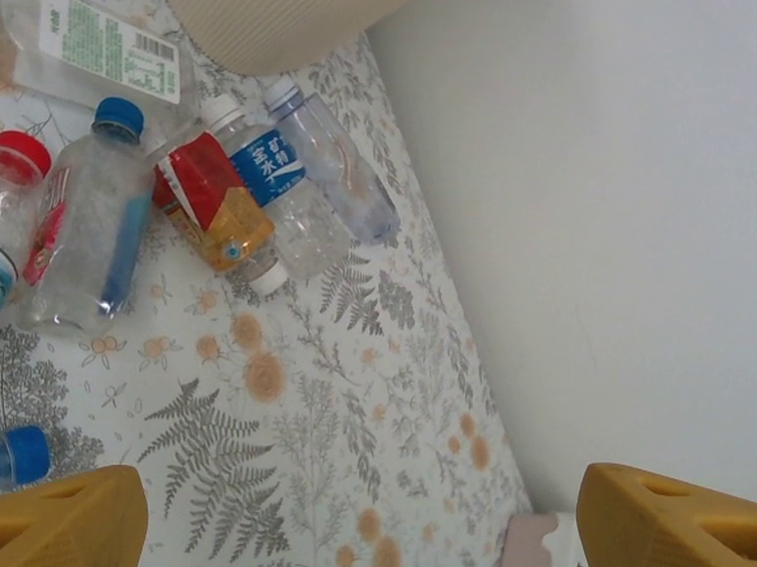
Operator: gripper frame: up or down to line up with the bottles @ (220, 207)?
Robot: down
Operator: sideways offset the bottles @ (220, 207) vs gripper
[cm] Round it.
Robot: left 10 cm
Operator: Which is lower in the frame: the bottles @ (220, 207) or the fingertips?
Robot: the fingertips
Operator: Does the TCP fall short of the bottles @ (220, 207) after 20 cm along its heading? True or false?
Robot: true
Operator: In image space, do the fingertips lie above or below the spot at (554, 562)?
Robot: above
